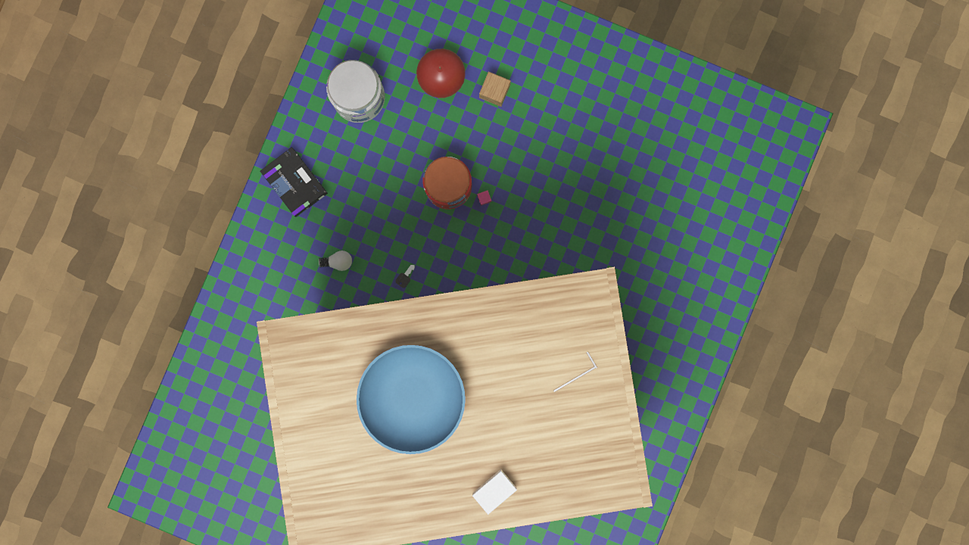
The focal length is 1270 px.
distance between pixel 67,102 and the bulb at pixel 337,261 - 1.18 m.
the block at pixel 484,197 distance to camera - 2.08 m.
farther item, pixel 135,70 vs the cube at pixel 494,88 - Pixel 135,70.
